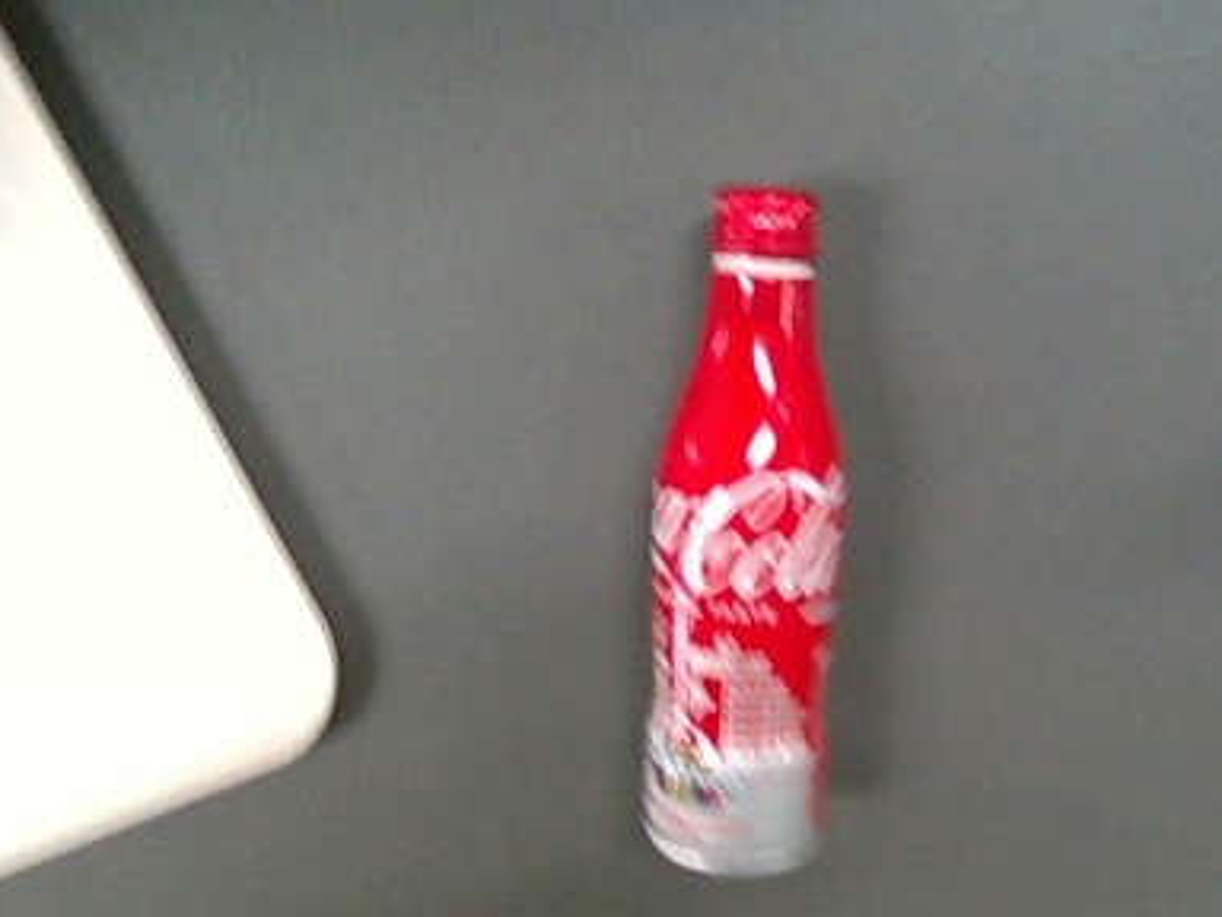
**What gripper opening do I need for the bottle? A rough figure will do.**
52 millimeters

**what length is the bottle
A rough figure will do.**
187 millimeters

